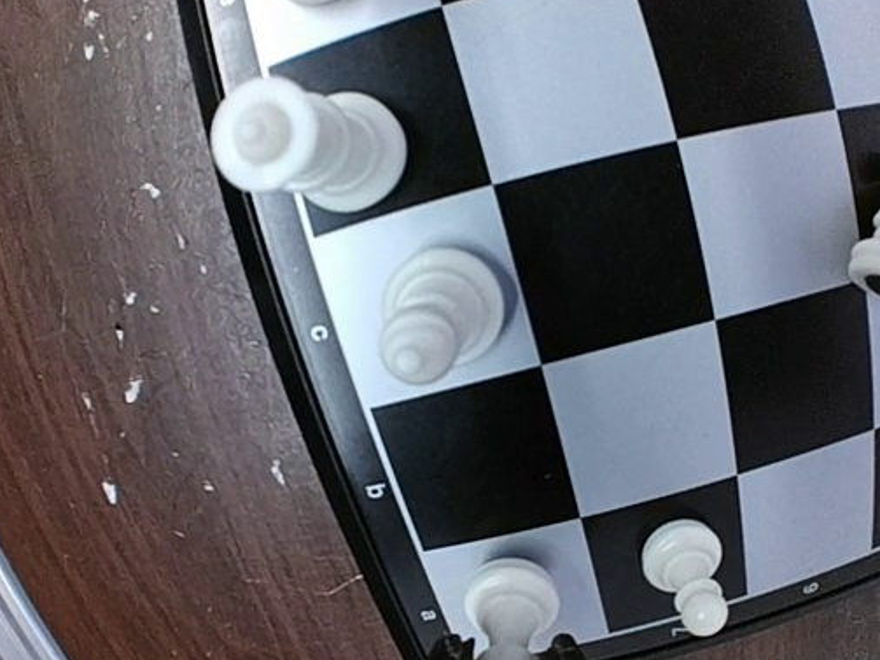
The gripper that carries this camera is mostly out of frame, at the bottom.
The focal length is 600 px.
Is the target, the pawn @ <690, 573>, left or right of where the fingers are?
Right.

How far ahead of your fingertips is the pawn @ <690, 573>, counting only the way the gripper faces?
~1.4 centimeters.

